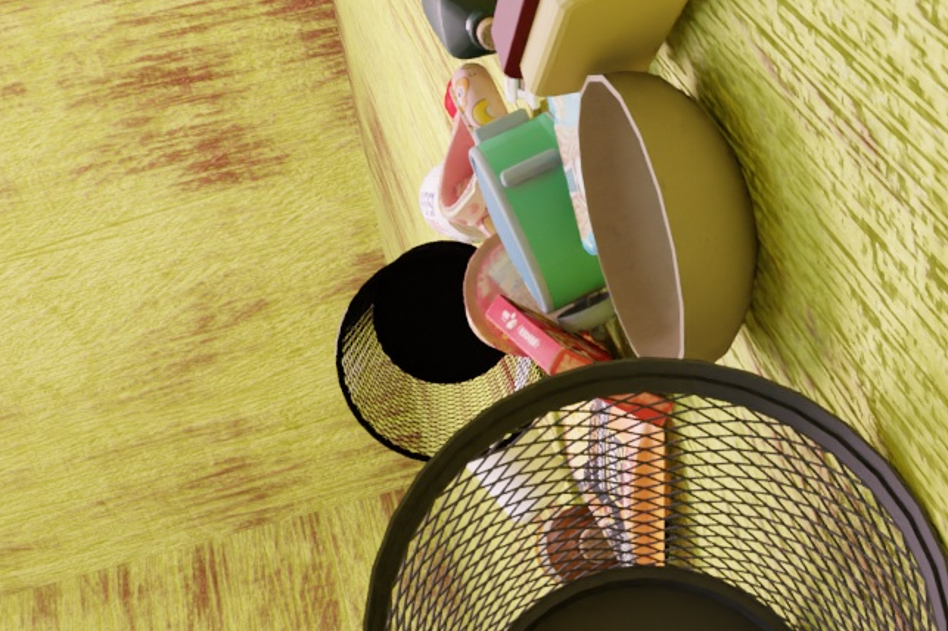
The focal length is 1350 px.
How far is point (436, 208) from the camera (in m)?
1.220
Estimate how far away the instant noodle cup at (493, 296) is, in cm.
101.7
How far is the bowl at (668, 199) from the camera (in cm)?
64.8
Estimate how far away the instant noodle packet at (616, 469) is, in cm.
98.1
